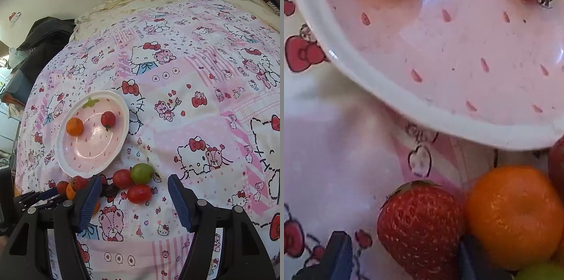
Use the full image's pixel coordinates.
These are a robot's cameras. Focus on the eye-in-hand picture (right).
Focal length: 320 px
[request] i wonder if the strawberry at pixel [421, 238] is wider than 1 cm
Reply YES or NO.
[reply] YES
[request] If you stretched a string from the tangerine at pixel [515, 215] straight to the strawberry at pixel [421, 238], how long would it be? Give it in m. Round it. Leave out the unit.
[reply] 0.04
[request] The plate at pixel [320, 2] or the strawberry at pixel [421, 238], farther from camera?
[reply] plate
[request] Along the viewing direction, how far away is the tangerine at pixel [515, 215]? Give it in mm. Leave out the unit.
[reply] 110
